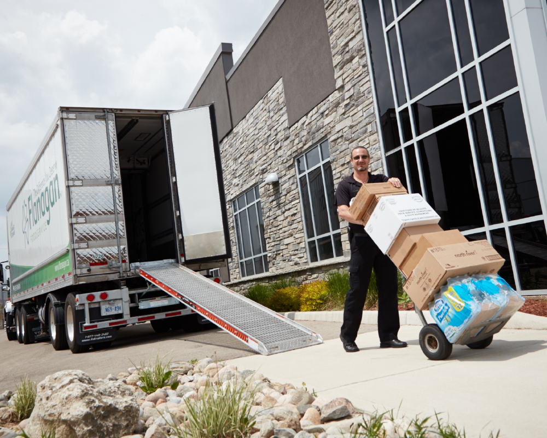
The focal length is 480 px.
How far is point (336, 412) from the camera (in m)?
2.680
